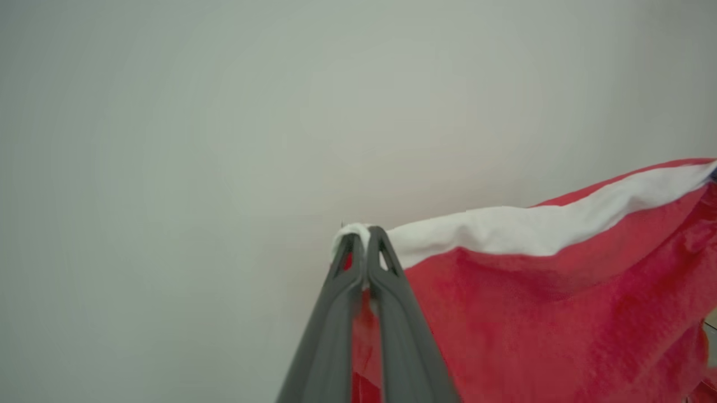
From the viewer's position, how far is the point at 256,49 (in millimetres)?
204

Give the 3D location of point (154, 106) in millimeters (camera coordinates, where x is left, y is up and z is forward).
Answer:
(145, 62, 196)

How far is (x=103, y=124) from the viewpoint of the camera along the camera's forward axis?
0.635ft

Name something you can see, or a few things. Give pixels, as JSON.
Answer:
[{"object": "white band", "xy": [532, 229]}, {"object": "garment", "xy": [549, 313]}]

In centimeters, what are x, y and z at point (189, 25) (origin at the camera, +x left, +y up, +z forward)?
(11.9, 12.0, 19.3)

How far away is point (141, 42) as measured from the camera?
188 mm

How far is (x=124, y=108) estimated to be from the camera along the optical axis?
0.193 m

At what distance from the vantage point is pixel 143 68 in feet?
0.624

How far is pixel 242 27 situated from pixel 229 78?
0.136ft

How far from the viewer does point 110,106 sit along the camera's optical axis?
0.627 ft

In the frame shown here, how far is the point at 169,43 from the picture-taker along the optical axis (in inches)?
7.52

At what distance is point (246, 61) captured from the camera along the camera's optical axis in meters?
0.201
